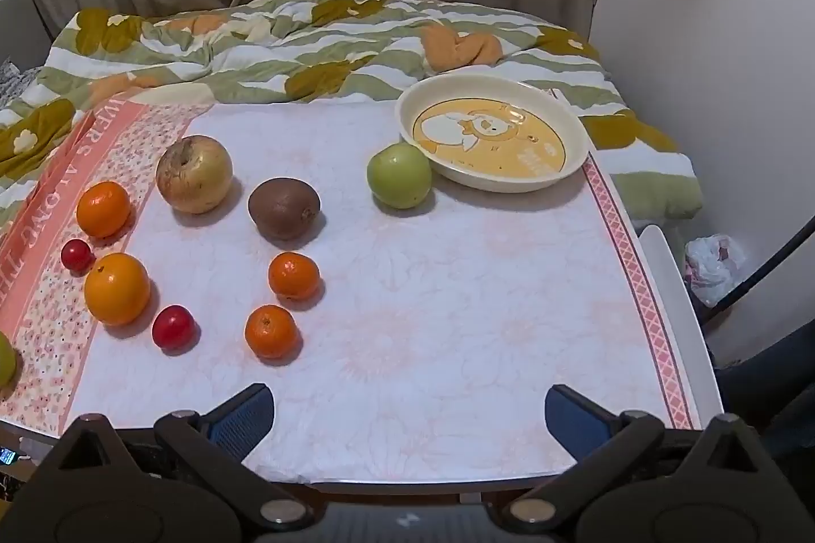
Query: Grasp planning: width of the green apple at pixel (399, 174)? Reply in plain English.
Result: It measures about 0.055 m.
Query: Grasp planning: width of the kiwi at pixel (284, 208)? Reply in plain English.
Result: It measures about 0.056 m.
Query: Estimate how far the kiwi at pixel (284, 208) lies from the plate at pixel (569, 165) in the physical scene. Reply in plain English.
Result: About 0.258 m.
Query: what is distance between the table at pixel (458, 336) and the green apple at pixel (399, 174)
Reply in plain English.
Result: 0.139 m or so.
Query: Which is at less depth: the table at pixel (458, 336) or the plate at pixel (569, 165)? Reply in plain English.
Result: It looks like the table is nearer.
